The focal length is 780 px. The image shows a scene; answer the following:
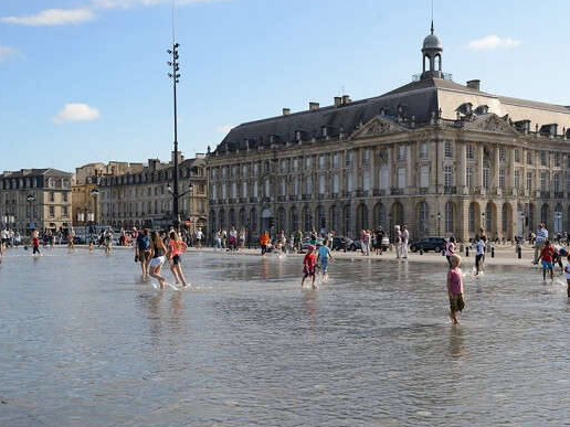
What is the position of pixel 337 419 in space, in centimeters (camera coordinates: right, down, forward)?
(48, 189, 710)

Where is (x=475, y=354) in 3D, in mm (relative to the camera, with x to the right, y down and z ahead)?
(2580, 1915, 10481)

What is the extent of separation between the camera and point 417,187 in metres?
75.1

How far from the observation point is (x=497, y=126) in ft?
253

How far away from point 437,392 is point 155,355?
4060 mm

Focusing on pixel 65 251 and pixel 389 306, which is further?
pixel 65 251

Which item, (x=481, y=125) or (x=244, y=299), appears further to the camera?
(x=481, y=125)

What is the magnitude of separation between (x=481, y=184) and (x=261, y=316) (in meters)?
63.6

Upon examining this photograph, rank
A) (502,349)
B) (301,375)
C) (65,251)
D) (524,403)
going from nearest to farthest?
(524,403)
(301,375)
(502,349)
(65,251)

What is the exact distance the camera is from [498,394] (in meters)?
8.06

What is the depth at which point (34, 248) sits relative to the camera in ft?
156

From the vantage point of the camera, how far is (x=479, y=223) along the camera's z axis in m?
75.3

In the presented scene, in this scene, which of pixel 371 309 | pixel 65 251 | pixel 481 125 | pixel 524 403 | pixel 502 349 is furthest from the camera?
pixel 481 125

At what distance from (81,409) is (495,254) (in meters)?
44.5

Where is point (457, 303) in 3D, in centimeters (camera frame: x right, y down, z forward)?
(308, 161, 1381)

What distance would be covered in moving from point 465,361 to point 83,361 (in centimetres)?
493

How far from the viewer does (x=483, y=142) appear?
250ft

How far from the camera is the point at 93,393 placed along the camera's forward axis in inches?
326

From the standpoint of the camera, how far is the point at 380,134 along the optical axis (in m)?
78.4

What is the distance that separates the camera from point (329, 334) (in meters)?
12.4

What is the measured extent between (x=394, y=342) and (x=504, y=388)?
335 cm

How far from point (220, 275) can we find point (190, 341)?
16199 mm

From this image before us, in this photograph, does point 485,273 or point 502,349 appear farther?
point 485,273
